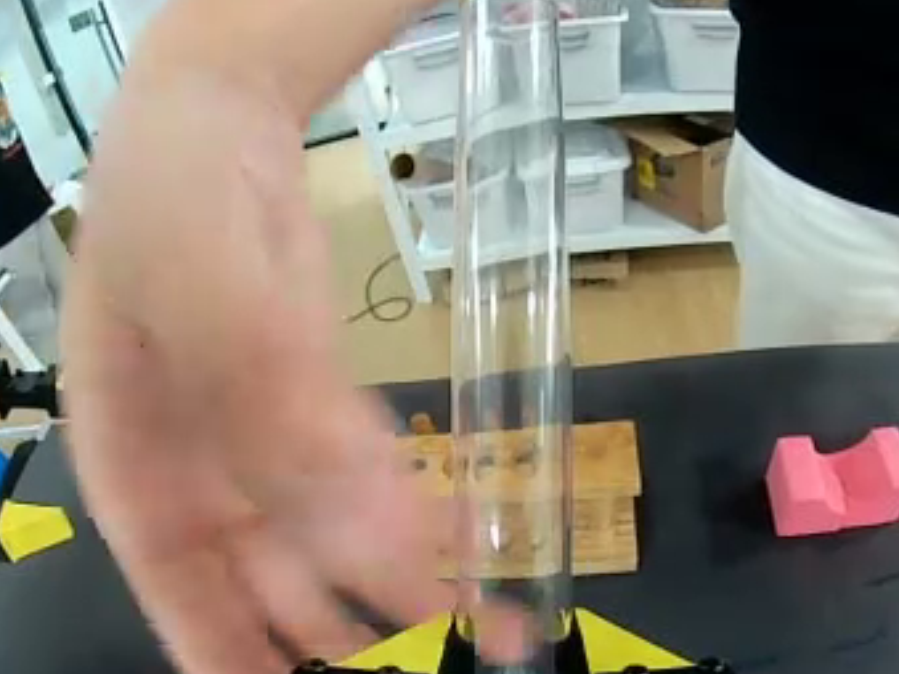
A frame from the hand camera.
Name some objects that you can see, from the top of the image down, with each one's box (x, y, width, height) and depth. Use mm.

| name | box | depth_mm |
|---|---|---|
| white storage bin | [382, 16, 77, 109] | 1147 |
| white shelf | [377, 74, 358, 77] | 1212 |
| brown cardboard box | [615, 117, 117, 114] | 1380 |
| white storage bin | [520, 125, 111, 109] | 1398 |
| white storage bin | [400, 151, 112, 98] | 1456 |
| white shelf | [419, 199, 310, 72] | 1545 |
| wooden board | [398, 422, 244, 80] | 235 |
| wooden board | [438, 496, 201, 82] | 285 |

